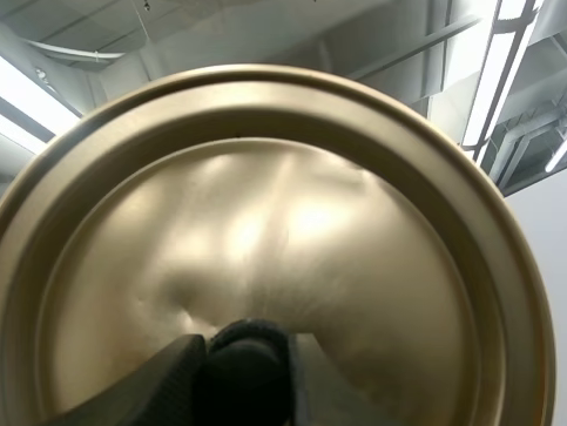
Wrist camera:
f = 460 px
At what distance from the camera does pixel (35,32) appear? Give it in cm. 219.9
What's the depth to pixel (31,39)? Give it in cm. 222.1
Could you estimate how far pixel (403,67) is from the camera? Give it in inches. 100.6
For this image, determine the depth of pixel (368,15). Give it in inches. 87.4
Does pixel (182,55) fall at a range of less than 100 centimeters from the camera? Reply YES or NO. NO
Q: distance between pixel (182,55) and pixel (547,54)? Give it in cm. 248.1
